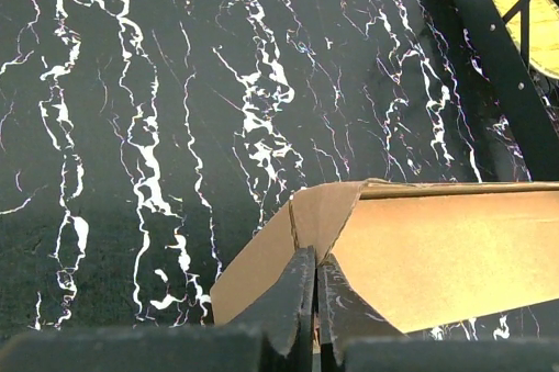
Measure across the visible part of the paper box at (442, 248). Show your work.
Real size ≈ 6.7 cm
Edges: (442, 323), (443, 185)
Size in the image = √((443 − 442)² + (323 − 185)²) = 138 px
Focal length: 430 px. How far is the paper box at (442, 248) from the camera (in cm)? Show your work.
Depth = focal length × real size / size in the image = 430 × 6.7 / 138 = 20.9 cm
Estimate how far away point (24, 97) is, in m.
0.325
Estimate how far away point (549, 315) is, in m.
0.460
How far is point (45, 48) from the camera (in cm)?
34.6
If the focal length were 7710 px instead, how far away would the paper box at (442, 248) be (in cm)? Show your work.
Depth = focal length × real size / size in the image = 7710 × 6.7 / 138 = 374.3 cm
